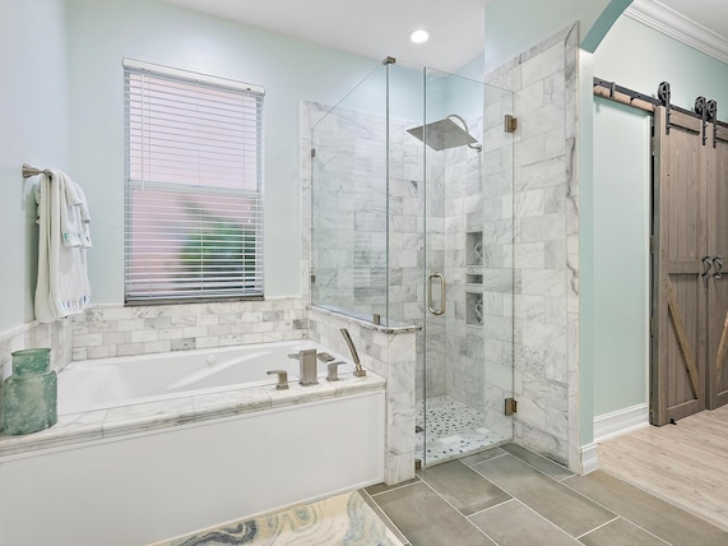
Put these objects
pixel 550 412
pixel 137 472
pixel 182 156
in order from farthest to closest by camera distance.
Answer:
pixel 182 156 → pixel 550 412 → pixel 137 472

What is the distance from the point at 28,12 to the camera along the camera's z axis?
5.64 feet

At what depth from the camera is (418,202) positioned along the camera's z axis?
2342 mm

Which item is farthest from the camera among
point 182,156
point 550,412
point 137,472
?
point 182,156

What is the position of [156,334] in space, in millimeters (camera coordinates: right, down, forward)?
(-1412, 419, 2612)

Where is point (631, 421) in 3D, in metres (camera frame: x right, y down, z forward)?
(1.82, 1.01, 2.69)

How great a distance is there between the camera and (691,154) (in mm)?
2951

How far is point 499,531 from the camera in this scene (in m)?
1.68

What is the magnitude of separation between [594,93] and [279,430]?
270 cm

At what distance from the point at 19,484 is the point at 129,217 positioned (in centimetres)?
167

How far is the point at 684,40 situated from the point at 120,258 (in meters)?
4.35

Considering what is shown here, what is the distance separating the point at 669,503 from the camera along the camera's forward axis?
1873 millimetres

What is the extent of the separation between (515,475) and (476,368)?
2.30ft

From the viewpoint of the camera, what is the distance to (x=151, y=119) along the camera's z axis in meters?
2.60

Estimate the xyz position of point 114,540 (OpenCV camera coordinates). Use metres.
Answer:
(-0.96, 1.02, 1.47)

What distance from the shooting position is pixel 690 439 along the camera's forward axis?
2.57 metres

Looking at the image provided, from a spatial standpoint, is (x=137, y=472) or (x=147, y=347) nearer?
(x=137, y=472)

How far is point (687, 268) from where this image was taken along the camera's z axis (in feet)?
9.65

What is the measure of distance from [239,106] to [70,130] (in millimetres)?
1078

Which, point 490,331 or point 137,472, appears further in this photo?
point 490,331

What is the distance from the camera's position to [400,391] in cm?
209

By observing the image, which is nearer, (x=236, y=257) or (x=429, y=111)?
(x=429, y=111)

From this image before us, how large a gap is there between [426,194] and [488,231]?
1.77ft
